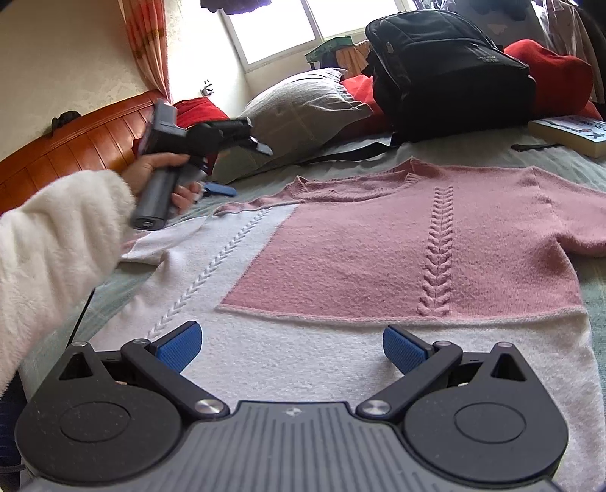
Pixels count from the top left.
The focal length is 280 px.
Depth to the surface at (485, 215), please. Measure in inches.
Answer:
8.1
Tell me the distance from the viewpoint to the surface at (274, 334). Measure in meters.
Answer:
0.191
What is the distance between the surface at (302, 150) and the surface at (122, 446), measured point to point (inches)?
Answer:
25.6
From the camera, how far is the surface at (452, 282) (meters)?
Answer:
0.168
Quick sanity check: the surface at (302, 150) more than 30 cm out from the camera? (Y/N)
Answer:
Y.
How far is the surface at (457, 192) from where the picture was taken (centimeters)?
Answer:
25.8
